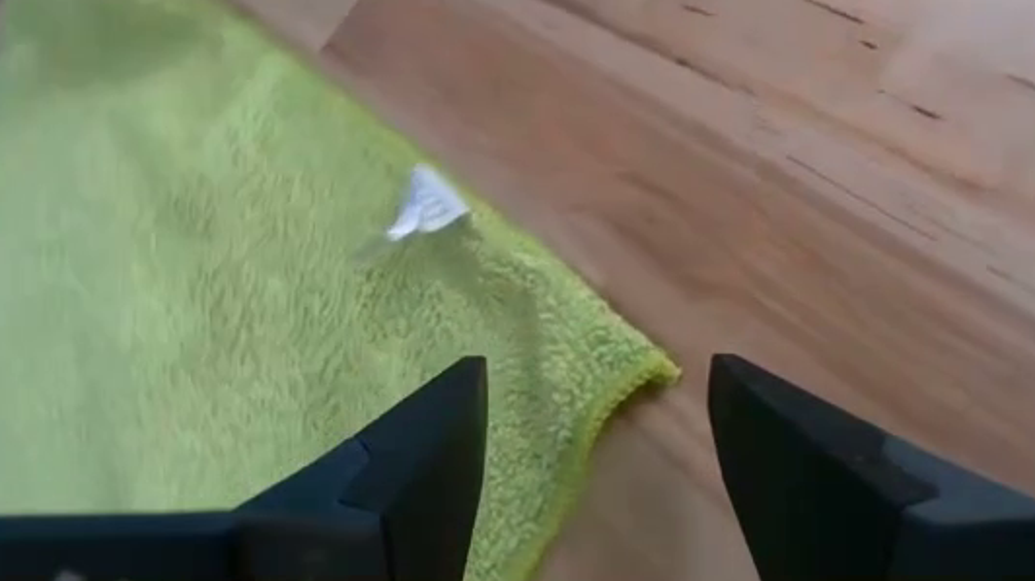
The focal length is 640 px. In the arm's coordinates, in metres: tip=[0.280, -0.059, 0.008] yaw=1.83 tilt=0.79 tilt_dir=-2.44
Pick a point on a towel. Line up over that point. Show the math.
Towel: pixel (166, 337)
Where the gripper would land: (636, 399)
Gap right in the picture ≈ -0.137 m
Gap up in the picture ≈ 0.024 m
Picture right, in the arm's axes = (cos(yaw), sin(yaw)) = (cos(1.83), sin(1.83)) = (-0.256, 0.967)
Picture up, in the arm's axes = (-sin(yaw), cos(yaw)) = (-0.967, -0.256)
Move = gap right × picture right + gap up × picture up = -0.137 × (-0.256, 0.967) + 0.024 × (-0.967, -0.256) = (0.012, -0.139) m
Goal = tip + move = (0.280, -0.059) + (0.012, -0.139) = (0.292, -0.198) m
Length of the move = √(0.012² + (-0.139)²) = 0.140 m
Lined up to begin with (within 0.02 m)? 0.140 ≥ 0.02, so no
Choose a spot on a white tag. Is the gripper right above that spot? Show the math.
White tag: pixel (432, 206)
Where the gripper would land: (636, 399)
Gap right in the picture ≈ -0.050 m
Gap up in the picture ≈ 0.050 m
Picture right, in the arm's axes = (cos(yaw), sin(yaw)) = (cos(1.83), sin(1.83)) = (-0.256, 0.967)
Picture up, in the arm's axes = (-sin(yaw), cos(yaw)) = (-0.967, -0.256)
Move = gap right × picture right + gap up × picture up = -0.050 × (-0.256, 0.967) + 0.050 × (-0.967, -0.256) = (-0.036, -0.061) m
Goal = tip + move = (0.280, -0.059) + (-0.036, -0.061) = (0.244, -0.120) m
Length of the move = √((-0.036)² + (-0.061)²) = 0.071 m
Lined up (within 0.02 m)? 0.071 ≥ 0.02, so no
